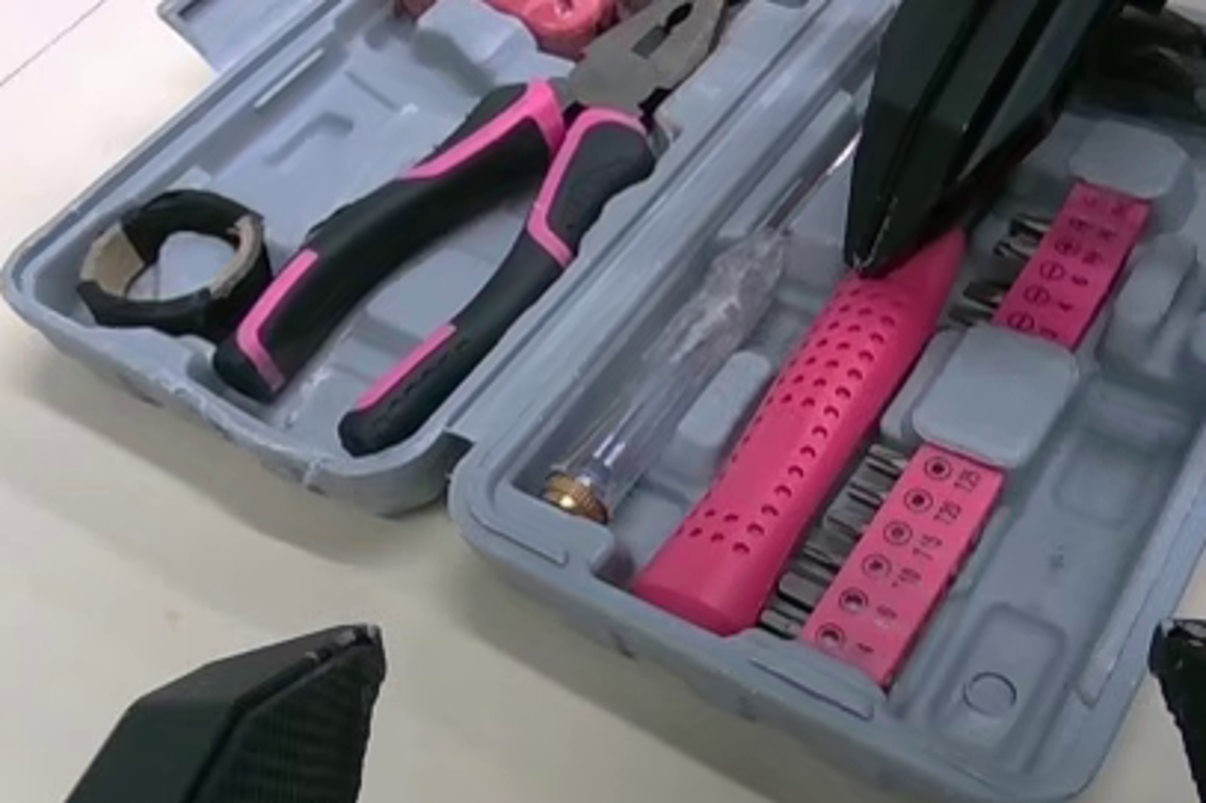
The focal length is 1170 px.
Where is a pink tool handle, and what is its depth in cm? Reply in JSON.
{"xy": [715, 570], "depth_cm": 18.8}
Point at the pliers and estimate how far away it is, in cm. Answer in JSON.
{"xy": [576, 131], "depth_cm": 25.7}
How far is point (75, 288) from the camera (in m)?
0.25
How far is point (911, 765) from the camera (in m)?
0.17
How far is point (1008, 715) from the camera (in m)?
0.18
